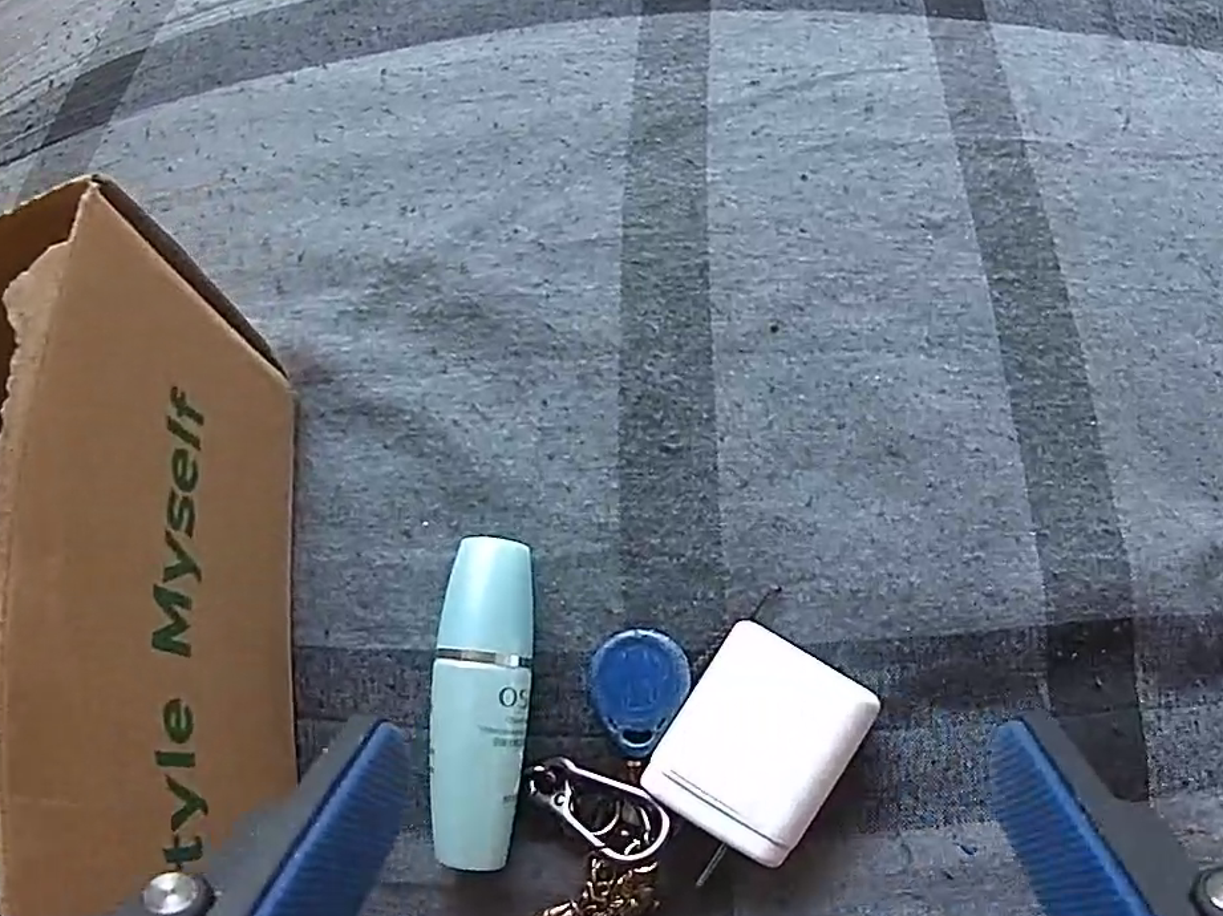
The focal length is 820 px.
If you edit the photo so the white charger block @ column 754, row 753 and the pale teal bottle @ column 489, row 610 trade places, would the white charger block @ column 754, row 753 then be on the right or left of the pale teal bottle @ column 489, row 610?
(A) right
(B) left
(B) left

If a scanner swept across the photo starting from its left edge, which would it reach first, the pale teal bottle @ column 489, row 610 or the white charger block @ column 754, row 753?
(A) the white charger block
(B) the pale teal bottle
(B) the pale teal bottle

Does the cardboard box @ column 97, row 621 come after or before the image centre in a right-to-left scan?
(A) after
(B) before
(A) after

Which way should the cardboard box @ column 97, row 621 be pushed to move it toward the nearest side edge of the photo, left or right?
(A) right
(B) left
(B) left

